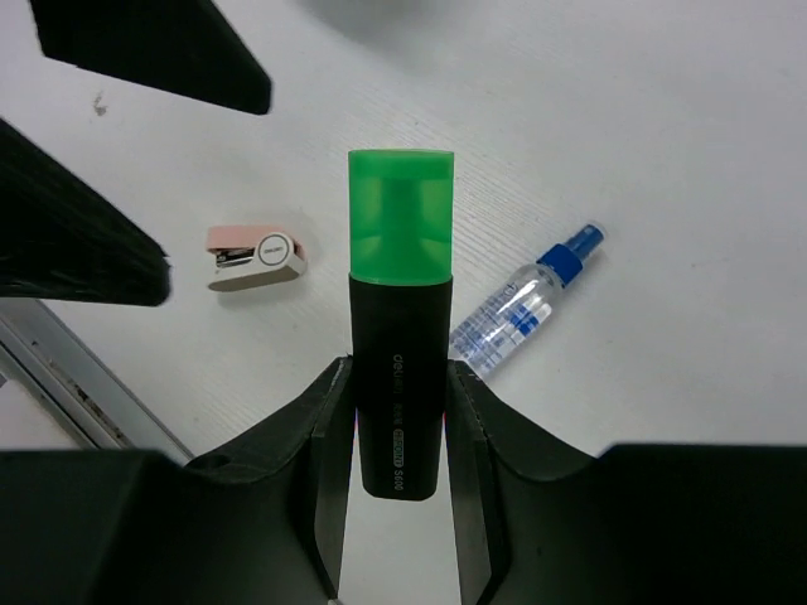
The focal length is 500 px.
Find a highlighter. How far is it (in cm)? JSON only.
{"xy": [401, 188], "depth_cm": 11.4}
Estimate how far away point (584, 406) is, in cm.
28.9
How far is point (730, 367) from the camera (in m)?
0.28
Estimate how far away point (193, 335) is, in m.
0.34
